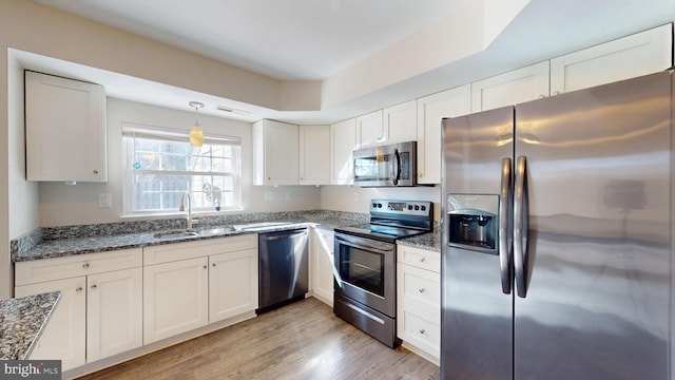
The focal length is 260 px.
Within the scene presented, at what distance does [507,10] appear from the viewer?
4.46 ft

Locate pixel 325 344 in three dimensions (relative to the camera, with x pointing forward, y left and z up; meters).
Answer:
(2.28, 0.11, -1.36)

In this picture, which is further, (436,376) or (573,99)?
(436,376)

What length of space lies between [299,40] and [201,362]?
104 inches

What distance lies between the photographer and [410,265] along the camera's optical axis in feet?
6.91

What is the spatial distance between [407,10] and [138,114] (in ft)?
8.65

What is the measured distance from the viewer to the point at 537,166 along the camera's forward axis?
1.29 m

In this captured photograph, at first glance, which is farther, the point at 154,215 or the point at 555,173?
the point at 154,215

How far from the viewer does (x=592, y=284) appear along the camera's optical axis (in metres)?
1.15

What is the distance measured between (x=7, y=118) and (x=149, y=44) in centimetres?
98

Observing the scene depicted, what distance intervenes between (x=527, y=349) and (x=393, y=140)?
1914 mm

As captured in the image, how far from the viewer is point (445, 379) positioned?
169 cm

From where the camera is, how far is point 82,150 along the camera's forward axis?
2.04 meters

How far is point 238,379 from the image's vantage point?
188cm

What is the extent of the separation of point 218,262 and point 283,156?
1470mm

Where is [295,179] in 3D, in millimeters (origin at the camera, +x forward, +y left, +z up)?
(3453, 554, 133)

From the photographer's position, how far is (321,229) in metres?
3.02

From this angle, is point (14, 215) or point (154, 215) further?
point (154, 215)

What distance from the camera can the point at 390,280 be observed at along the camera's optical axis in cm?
221

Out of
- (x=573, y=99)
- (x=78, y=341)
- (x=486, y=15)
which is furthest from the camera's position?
(x=78, y=341)

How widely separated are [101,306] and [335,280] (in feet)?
6.31

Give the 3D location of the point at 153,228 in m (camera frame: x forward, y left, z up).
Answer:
(2.65, 1.88, -0.39)

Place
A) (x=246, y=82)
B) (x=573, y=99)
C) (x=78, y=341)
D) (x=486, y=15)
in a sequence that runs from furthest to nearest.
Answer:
(x=246, y=82), (x=78, y=341), (x=486, y=15), (x=573, y=99)
